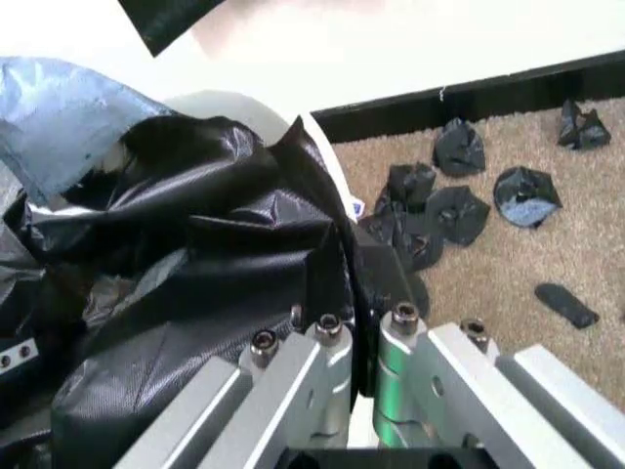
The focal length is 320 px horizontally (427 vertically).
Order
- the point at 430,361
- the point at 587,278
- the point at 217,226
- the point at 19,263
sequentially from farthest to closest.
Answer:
the point at 587,278, the point at 19,263, the point at 217,226, the point at 430,361

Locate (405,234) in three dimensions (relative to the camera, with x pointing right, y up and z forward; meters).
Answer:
(0.128, 0.003, 0.414)

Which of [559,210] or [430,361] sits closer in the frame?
[430,361]

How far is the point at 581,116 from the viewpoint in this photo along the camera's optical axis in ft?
1.279

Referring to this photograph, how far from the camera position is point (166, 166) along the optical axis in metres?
0.152

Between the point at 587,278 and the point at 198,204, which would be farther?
the point at 587,278

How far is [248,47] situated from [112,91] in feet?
0.962

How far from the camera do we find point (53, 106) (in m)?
0.151

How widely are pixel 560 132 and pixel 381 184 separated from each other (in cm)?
22.8

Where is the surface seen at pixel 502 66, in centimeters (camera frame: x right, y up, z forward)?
(24.3, 16.0, 39.1)

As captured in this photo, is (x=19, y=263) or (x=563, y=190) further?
(x=563, y=190)

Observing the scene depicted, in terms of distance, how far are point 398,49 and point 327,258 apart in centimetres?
34.2

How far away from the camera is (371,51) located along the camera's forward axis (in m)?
0.398

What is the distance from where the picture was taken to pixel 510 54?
1.243 feet

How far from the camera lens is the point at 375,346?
0.098 metres

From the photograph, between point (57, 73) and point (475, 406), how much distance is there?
198 millimetres

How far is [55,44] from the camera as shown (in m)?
0.437

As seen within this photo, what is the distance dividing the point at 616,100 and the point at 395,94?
0.902ft

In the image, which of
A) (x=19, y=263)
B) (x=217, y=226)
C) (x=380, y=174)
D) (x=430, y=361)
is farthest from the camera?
(x=380, y=174)

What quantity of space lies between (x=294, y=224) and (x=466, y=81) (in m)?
0.380

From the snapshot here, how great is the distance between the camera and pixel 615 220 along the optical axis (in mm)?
348

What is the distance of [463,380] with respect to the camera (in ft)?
0.224

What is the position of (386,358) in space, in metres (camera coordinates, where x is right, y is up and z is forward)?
(0.023, -0.026, 0.091)
